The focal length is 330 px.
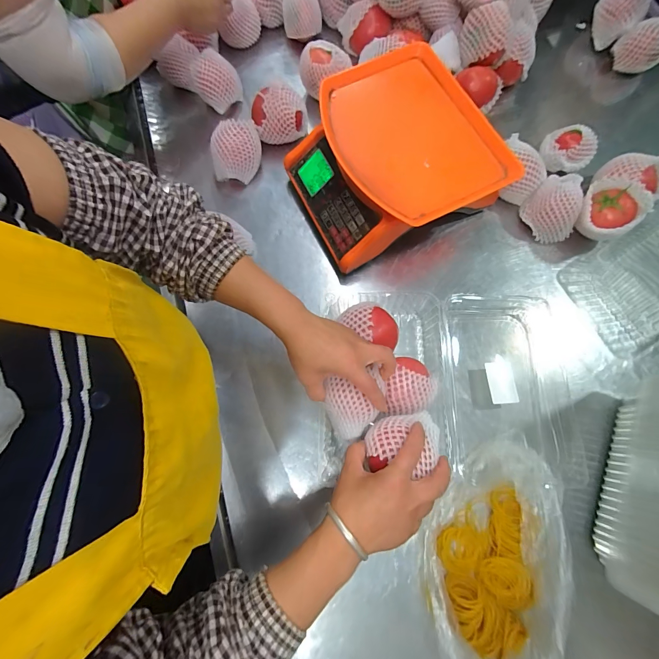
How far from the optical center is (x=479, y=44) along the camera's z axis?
0.563 m

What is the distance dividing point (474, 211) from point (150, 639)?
66.8cm

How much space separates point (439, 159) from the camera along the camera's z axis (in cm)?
48.0

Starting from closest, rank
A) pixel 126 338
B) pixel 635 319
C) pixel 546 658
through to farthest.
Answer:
pixel 126 338 < pixel 546 658 < pixel 635 319

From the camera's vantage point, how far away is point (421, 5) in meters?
0.604

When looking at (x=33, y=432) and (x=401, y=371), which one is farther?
(x=401, y=371)

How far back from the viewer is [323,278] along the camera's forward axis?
1.850ft

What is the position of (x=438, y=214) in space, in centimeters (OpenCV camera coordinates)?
(14.9, -15.6, 45.2)

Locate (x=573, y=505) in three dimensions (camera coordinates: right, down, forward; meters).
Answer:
(0.343, 0.247, 0.468)

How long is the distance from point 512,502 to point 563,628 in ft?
0.428

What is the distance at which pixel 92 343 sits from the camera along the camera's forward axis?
7.98 inches

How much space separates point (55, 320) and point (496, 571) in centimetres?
53.2

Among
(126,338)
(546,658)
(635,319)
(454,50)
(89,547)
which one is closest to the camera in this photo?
(89,547)

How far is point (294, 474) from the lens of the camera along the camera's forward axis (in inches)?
18.86

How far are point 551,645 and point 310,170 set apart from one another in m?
0.686

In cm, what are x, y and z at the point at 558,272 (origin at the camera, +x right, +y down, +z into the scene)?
(38.0, -9.4, 55.0)

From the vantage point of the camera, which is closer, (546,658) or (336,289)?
(546,658)

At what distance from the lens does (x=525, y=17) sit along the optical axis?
23.78 inches

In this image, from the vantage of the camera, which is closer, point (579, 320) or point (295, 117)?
point (579, 320)

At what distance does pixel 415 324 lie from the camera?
538 millimetres

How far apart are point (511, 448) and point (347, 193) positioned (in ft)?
1.464

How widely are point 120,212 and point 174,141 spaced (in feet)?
1.533

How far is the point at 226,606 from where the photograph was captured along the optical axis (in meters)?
0.290
